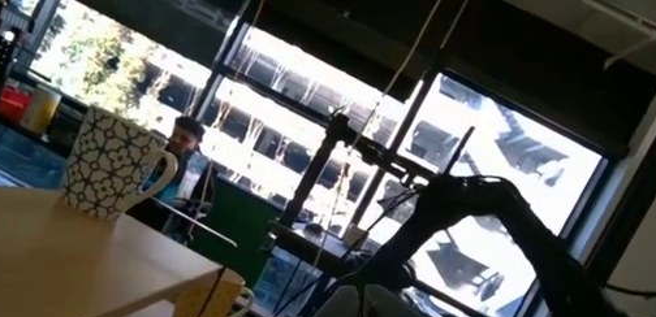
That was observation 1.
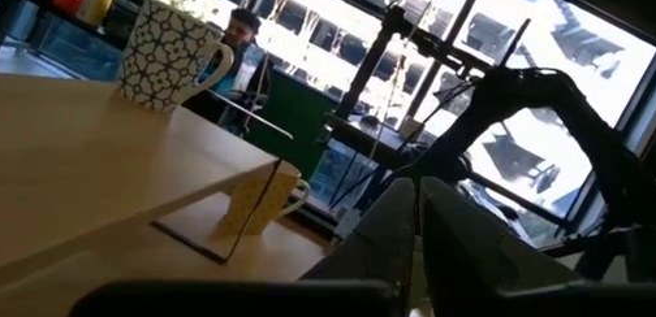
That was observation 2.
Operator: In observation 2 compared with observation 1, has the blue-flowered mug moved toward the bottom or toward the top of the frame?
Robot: toward the top
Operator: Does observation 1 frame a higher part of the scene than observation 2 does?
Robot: yes
